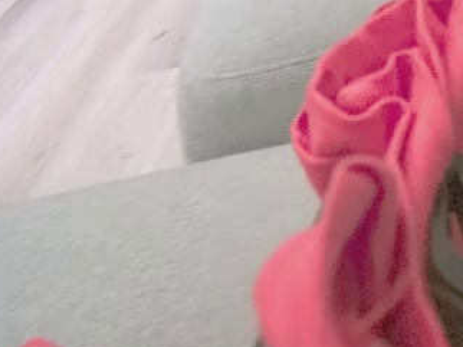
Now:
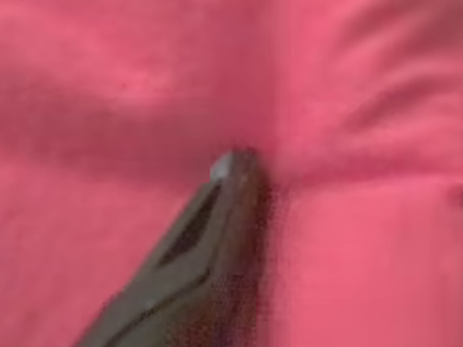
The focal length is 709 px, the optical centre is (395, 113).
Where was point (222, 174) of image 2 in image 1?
out of view
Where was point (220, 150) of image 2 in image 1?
out of view
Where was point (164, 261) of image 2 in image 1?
out of view
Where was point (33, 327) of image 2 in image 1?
out of view
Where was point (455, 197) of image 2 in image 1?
out of view
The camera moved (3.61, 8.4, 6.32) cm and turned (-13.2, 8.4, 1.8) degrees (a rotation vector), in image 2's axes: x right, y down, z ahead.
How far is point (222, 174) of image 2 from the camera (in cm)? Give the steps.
Match in image 1: out of view, so can't triangulate
Depth ≈ 10.1 cm
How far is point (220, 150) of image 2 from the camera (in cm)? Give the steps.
Match in image 1: out of view, so can't triangulate
Depth ≈ 10.5 cm
